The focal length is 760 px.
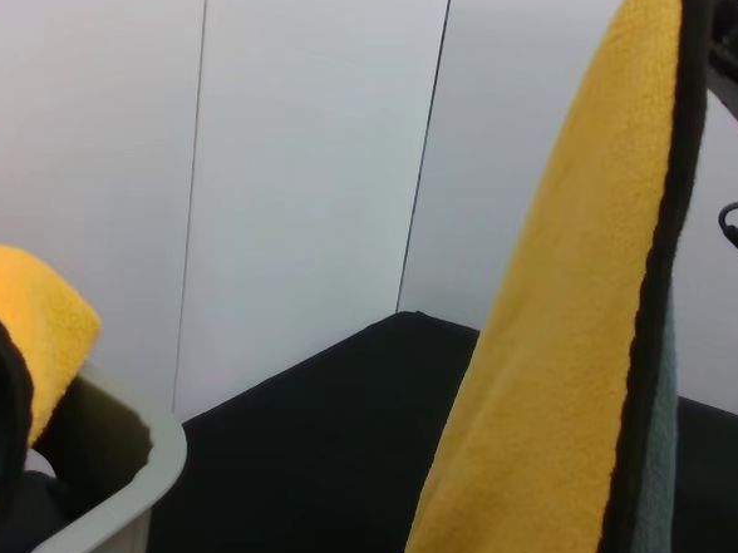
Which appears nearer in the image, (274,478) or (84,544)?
(84,544)

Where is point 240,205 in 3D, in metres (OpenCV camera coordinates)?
(-0.104, -0.058, 0.616)

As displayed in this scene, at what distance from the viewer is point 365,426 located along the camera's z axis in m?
0.629

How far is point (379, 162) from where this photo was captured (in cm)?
80.8

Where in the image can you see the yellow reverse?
(566, 345)

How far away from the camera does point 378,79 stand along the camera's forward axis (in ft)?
2.499

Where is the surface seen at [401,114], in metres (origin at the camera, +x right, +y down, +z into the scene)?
(0.034, -0.175, 0.825)

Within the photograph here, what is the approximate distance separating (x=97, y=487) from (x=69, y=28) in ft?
0.964

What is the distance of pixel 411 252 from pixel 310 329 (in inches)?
8.33

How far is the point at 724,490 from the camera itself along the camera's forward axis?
62.1 centimetres

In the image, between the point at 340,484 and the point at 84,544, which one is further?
the point at 340,484

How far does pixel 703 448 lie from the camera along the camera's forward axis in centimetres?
69.0

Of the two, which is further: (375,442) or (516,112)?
(516,112)

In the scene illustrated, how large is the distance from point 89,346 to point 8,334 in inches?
2.11

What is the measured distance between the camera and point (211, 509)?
1.612 ft

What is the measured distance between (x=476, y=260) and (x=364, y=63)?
277mm

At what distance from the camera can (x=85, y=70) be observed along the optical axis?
45.3cm

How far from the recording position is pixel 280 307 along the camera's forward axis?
705mm
